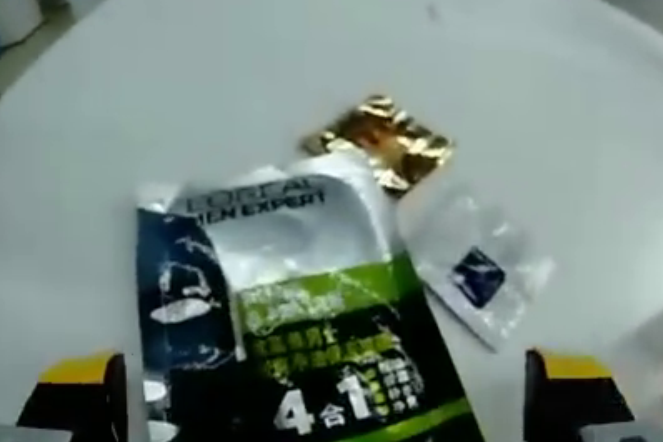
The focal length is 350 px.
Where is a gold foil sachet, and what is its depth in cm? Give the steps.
Position in the image: (378, 137)
Edges: (335, 119), (436, 168)
Size in pixels = √((436 - 335)² + (168 - 119)²) = 112 px
Actual size ≈ 6.4 cm
Depth = focal length · actual size / size in pixels = 350 · 6.4 / 112 = 20.0 cm
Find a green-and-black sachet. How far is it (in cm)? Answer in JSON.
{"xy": [295, 352], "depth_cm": 12.2}
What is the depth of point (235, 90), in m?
0.222
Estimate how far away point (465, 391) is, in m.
0.111
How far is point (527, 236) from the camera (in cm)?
15.6
